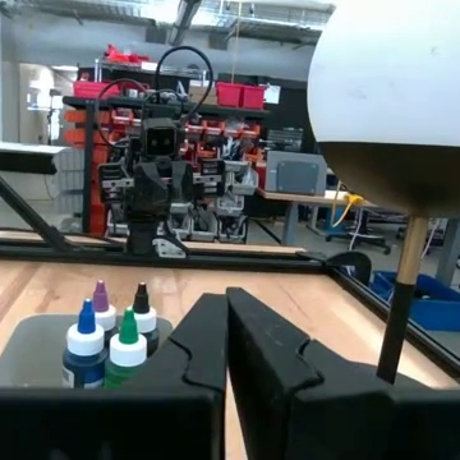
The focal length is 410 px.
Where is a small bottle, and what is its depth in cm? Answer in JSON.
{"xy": [84, 355], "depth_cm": 30.6}
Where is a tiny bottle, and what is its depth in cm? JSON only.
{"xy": [145, 312], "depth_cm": 34.8}
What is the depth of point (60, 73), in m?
4.675
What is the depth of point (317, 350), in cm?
7.0
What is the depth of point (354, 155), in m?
0.290
